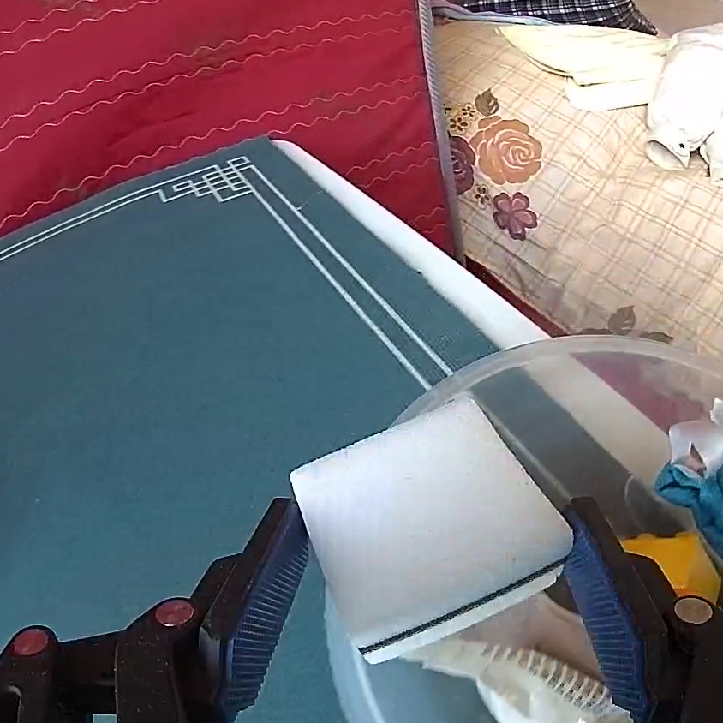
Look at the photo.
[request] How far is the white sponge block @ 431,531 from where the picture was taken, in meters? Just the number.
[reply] 0.104
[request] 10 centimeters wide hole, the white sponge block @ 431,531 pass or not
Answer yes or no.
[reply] Yes.
